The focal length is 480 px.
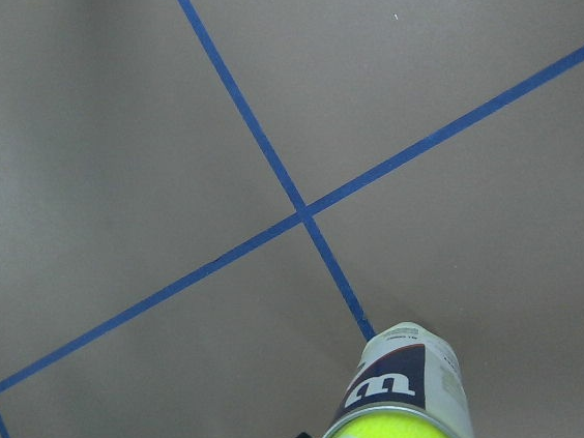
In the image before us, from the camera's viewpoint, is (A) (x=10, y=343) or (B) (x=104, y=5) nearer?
(B) (x=104, y=5)

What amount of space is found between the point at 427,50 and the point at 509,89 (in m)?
0.07

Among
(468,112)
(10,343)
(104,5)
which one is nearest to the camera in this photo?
(468,112)

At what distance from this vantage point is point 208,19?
44.3cm

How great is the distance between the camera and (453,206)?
15.32 inches

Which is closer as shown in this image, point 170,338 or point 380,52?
point 380,52

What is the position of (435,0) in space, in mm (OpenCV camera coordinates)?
(118, -179, 391)

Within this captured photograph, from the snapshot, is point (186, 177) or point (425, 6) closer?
point (425, 6)

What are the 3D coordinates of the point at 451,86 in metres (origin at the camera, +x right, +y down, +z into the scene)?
(0.130, -0.108, 0.388)

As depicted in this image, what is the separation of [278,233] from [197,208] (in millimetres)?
82

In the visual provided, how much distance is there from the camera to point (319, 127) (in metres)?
0.42

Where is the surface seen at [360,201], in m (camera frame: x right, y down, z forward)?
(0.059, -0.015, 0.409)

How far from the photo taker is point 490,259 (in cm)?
38.2

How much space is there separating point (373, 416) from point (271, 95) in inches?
11.72

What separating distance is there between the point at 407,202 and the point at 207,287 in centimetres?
19.7

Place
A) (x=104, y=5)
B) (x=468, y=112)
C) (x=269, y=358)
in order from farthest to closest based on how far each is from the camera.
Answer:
(x=104, y=5) > (x=269, y=358) > (x=468, y=112)

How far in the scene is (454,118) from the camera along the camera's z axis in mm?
388

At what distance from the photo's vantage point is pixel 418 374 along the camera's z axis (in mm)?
262

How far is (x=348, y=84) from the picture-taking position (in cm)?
41.0

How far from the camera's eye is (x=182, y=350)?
0.45 m

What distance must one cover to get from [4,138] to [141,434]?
338mm

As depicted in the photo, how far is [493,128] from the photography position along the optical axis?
381 millimetres

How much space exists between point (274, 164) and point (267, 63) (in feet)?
0.30
